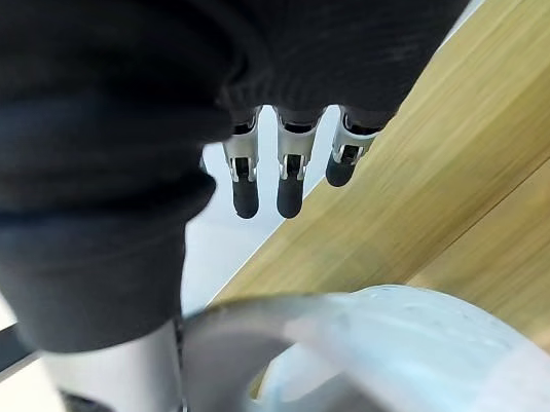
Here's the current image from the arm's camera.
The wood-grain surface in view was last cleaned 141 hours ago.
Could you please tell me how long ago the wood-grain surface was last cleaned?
The wood-grain surface was last cleaned 141 hours ago.

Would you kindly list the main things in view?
Robotic hand, wood-grain surface, pale rounded object

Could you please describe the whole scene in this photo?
A robotic hand in a black covering reaches in from the top and left, with three dark-tipped fingers pointing downward. Below it is a blurry, pale, rounded object close to the camera. Behind them are a light wood-grain surface and a pale grey-white area.

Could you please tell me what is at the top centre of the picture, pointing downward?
Three robotic fingers with black tips

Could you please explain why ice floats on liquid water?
Ice floats because water expands as it freezes, making ice less dense than liquid water.

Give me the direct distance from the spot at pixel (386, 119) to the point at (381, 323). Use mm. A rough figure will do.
~63 mm

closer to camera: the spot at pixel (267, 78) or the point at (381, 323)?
the spot at pixel (267, 78)

